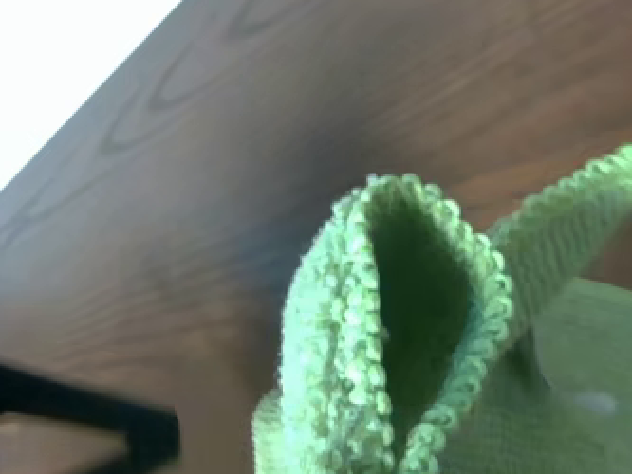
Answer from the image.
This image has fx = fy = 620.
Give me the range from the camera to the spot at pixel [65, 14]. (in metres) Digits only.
0.605
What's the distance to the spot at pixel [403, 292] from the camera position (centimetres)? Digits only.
9.7
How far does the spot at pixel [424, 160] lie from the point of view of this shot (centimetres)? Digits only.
26.3
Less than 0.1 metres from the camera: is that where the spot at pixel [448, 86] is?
No
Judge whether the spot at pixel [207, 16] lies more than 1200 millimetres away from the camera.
No
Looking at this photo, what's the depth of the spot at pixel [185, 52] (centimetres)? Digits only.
51.6
